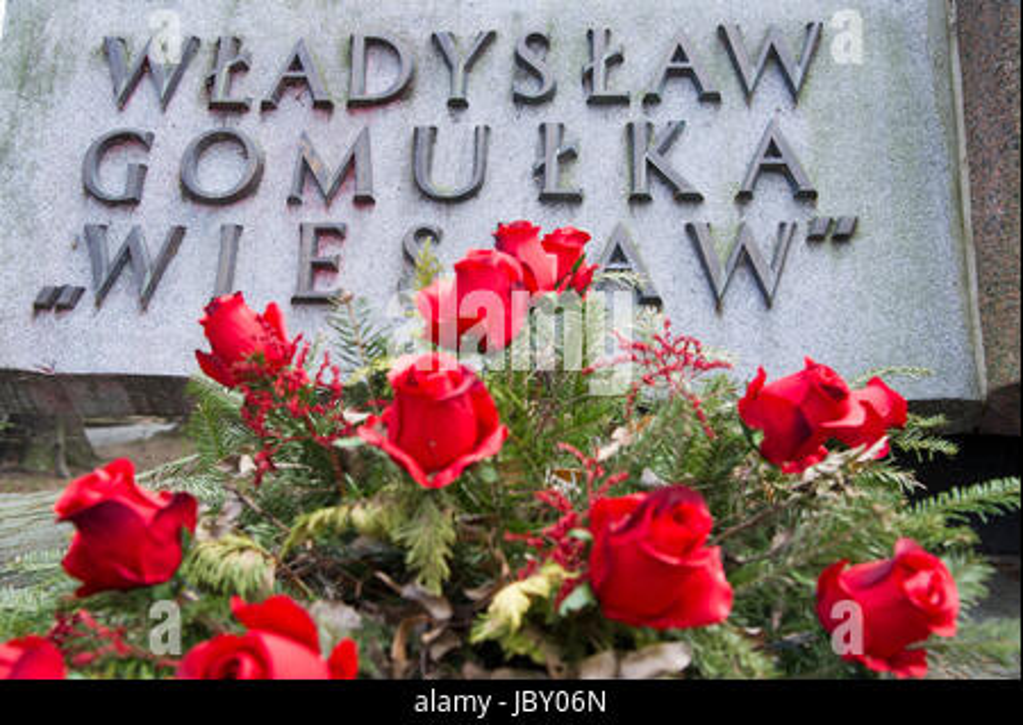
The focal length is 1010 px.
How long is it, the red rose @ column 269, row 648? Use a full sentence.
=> The overall length of the red rose @ column 269, row 648 works out to 75 mm.
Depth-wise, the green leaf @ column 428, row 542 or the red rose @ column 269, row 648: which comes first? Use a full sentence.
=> When the green leaf @ column 428, row 542 and the red rose @ column 269, row 648 are compared by distance to the camera, the closer is the red rose.
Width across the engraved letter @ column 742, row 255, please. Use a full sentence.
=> Side to side, the width of the engraved letter @ column 742, row 255 is about 92 mm.
